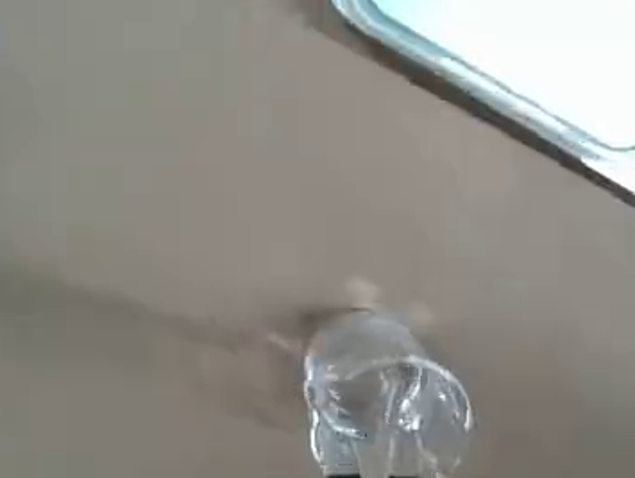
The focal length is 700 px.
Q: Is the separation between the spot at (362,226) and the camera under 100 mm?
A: No
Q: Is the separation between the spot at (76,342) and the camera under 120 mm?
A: No
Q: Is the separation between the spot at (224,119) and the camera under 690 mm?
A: Yes
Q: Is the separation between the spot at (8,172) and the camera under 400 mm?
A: Yes
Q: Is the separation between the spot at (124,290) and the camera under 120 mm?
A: No
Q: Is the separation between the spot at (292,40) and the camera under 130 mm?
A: No
